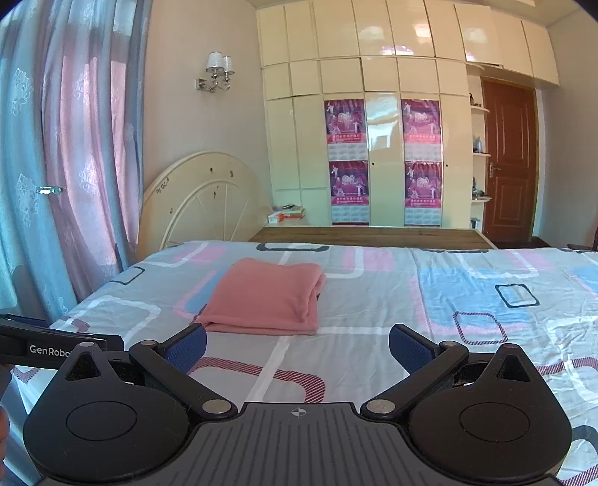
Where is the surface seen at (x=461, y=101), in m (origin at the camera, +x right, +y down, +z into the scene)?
(1.649, -1.550, 2.108)

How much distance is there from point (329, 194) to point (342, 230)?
0.629 metres

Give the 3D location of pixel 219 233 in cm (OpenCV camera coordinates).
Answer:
(-52.0, -15.2, 180.7)

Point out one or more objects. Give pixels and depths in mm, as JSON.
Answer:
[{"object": "brown door", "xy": [508, 165], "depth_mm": 2536}]

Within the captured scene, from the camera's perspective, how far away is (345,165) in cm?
265.4

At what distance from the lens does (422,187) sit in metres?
2.545

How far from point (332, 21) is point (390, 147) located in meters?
1.505

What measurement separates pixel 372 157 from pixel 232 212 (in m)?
1.505

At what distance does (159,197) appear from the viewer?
1.222m

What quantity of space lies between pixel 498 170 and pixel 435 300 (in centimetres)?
315.5

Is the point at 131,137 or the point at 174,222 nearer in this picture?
the point at 131,137

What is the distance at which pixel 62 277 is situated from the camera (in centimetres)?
64.6

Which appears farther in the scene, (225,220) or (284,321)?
(225,220)

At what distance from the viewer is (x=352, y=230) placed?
2346 mm

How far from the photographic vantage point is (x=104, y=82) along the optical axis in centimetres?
72.6

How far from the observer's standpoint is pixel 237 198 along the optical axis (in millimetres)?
2052

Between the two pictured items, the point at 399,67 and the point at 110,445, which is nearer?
the point at 110,445

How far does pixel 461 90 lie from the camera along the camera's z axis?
2.053 m
